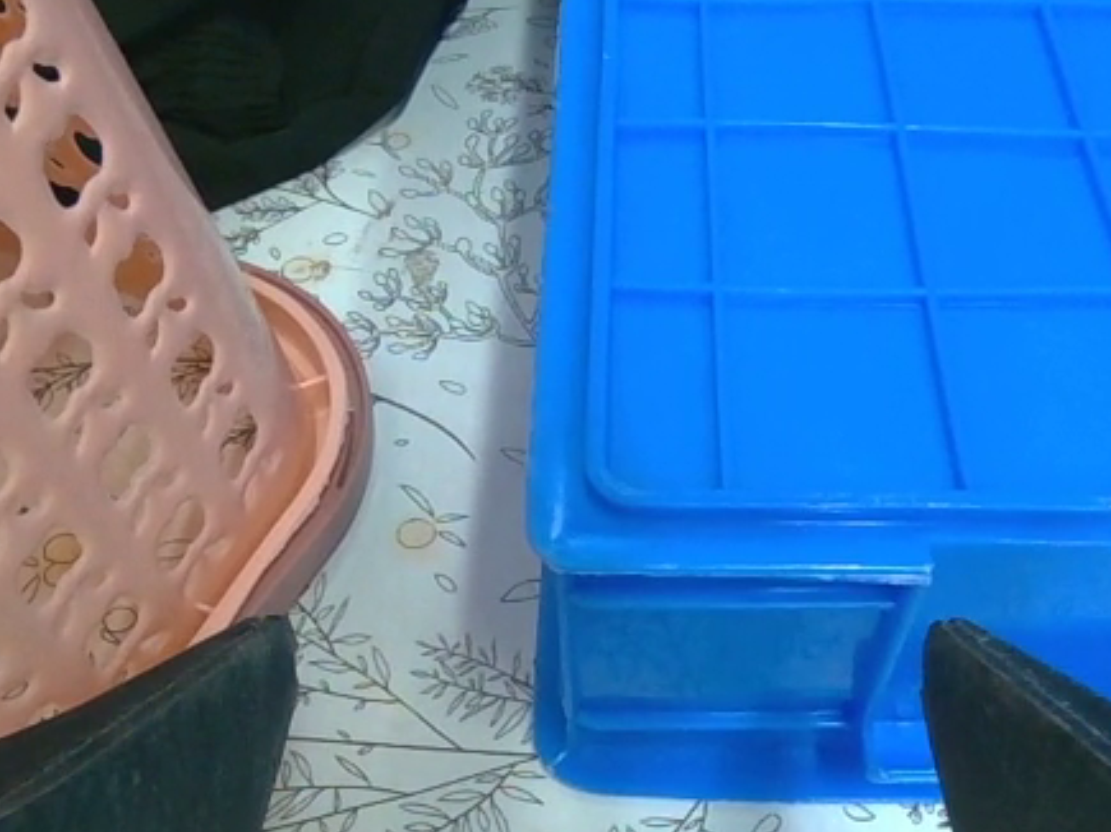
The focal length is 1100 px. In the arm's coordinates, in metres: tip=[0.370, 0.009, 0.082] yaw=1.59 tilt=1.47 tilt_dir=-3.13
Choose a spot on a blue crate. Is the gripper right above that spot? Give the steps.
Blue crate: pixel (1102, 264)
Where the gripper would land: (612, 822)
Error right in the image ~ 0.080 m
Error up in the image ~ 0.066 m
Image right, in the arm's axes = (cos(yaw), sin(yaw)) = (cos(1.59), sin(1.59)) = (-0.019, 1.000)
Image up, in the arm's axes = (-sin(yaw), cos(yaw)) = (-1.000, -0.019)
Move = error right * image right + error up * image up = 0.080 * (-0.019, 1.000) + 0.066 * (-1.000, -0.019) = (-0.068, 0.079) m
New position = tip + move = (0.370, 0.009) + (-0.068, 0.079) = (0.302, 0.088) m
Distance to move = sqrt((-0.068)**2 + 0.079**2) = 0.104 m
Lined up (within 0.02 m)? 0.104 >= 0.02, so no
